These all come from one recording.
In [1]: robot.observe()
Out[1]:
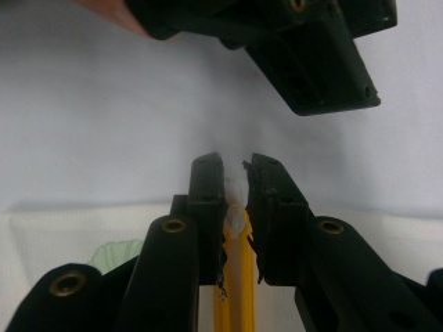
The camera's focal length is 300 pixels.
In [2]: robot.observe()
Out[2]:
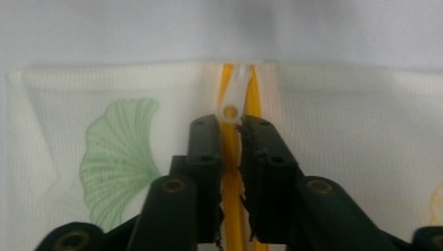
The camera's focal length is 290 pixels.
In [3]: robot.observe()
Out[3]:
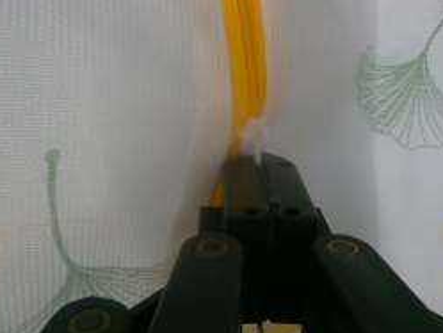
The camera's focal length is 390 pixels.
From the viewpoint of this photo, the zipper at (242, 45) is 11.8 cm away.
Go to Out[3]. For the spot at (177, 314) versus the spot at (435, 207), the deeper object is the spot at (435, 207).
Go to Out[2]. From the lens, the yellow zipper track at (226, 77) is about 11.2 cm away.
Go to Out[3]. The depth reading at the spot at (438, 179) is 16.4 cm.
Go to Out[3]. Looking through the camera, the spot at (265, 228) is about 8.4 cm away.
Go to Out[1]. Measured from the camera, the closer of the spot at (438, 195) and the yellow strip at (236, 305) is the yellow strip at (236, 305).
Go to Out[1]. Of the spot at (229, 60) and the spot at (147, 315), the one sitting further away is the spot at (229, 60).
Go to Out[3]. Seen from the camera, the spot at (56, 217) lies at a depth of 13.0 cm.
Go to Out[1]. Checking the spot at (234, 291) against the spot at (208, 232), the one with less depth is the spot at (208, 232).
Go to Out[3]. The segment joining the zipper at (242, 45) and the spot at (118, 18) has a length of 4.4 cm.
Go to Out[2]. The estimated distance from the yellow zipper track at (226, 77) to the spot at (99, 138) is 5.7 cm.
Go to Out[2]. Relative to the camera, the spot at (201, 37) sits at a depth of 12.5 cm.
